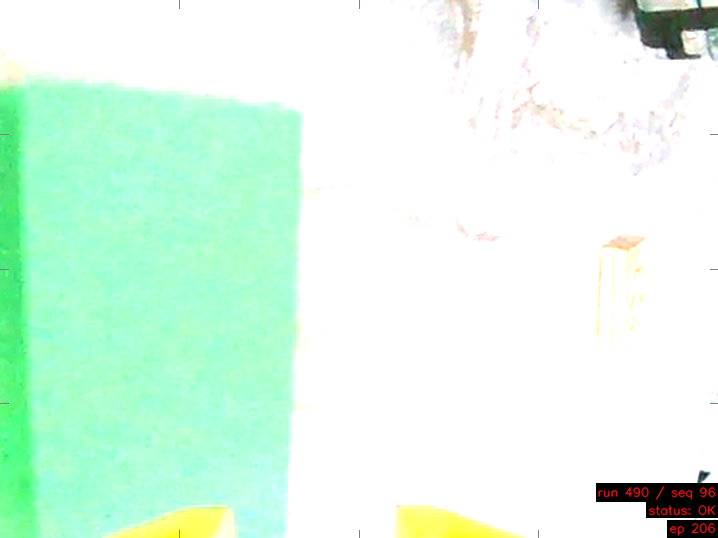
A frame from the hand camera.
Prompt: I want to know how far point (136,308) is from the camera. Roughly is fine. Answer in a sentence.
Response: The depth is 7 inches.

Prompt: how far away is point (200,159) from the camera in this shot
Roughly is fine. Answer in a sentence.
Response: Point (200,159) sits about 7 inches away.

